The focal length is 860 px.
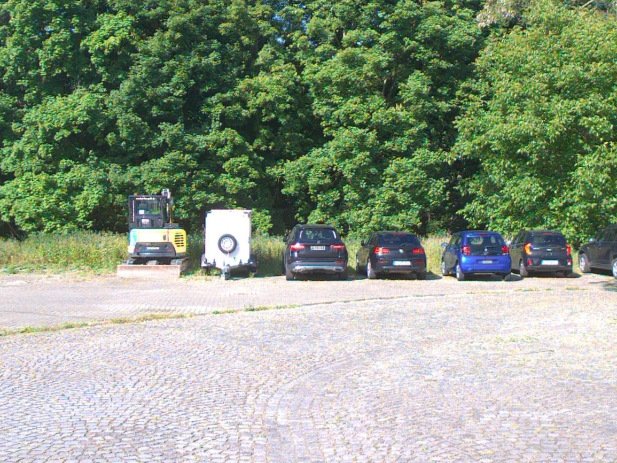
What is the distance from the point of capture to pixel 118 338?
40.4 feet

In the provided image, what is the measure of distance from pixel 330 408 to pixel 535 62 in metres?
29.8

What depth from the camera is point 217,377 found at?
354 inches

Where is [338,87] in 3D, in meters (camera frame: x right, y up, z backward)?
(1.35, 6.21, -39.10)

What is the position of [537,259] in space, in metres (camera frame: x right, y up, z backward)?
(7.29, -0.83, -27.64)

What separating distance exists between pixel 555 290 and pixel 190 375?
15.4 meters

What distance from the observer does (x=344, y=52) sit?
37.8 metres

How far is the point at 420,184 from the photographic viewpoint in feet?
127

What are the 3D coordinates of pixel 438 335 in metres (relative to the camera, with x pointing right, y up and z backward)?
(1.94, -1.48, -12.91)

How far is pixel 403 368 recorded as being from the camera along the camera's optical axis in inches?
379

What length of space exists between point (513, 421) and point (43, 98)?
1407 inches

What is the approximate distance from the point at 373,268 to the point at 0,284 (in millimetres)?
10909

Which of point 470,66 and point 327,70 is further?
point 470,66

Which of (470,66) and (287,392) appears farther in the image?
(470,66)

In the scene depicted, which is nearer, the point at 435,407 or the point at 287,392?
the point at 435,407

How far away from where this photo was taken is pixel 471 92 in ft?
135

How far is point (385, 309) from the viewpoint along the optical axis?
16757 mm

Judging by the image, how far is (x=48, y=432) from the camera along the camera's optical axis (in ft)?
21.9

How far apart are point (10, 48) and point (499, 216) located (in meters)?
22.9

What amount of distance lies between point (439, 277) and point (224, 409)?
20125 millimetres

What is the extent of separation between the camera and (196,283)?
25.1 metres

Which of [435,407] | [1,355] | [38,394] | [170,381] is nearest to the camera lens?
[435,407]

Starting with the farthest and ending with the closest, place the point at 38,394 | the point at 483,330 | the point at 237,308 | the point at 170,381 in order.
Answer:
the point at 237,308
the point at 483,330
the point at 170,381
the point at 38,394
